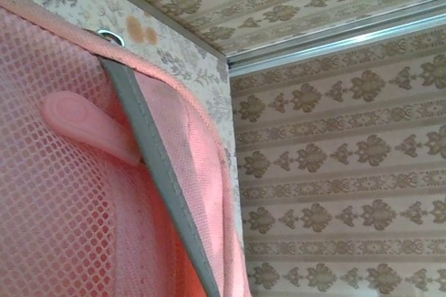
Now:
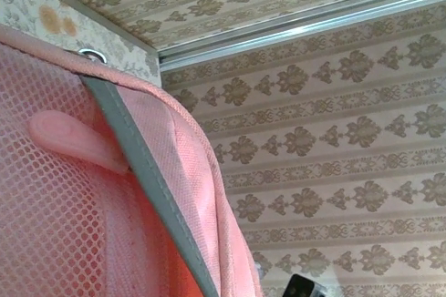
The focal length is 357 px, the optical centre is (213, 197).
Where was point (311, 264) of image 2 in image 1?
[380, 280]
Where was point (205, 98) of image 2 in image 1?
[273, 105]
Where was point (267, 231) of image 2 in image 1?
[333, 243]
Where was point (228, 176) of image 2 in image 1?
[294, 184]
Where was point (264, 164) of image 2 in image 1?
[332, 173]
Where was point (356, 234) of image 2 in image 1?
[433, 251]
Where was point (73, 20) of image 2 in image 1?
[154, 29]
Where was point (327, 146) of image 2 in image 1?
[404, 156]
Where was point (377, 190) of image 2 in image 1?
out of view
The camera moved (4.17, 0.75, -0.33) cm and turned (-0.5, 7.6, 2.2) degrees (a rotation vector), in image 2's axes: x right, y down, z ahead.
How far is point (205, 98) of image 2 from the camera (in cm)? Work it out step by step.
Match in image 1: (273, 105)
Lens distortion: small
With the camera's turn undone = (273, 105) rotated by (0.5, -7.6, -2.2) degrees = (222, 102)
Shift in x = 222 - 205 = 17 px
Pixels from centre = 222 - 213 = 9 px
Depth = (focal length * move right - pixels from centre * move ahead) / shift = (357 * 4.17 - 9 * (-0.33)) / 17 = (1488.69 - (-2.97)) / 17 = 1491.66 / 17 = 87.7 cm
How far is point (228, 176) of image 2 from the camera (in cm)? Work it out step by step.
Match in image 1: (294, 184)
Lens distortion: small
With the camera's turn undone = (294, 184) rotated by (0.5, -7.6, -2.2) degrees = (245, 179)
Shift in x = 245 - 228 = 17 px
Pixels from centre = 245 - 213 = 32 px
Depth = (focal length * move right - pixels from centre * move ahead) / shift = (357 * 4.17 - 32 * (-0.33)) / 17 = (1488.69 - (-10.56)) / 17 = 1499.25 / 17 = 88.2 cm
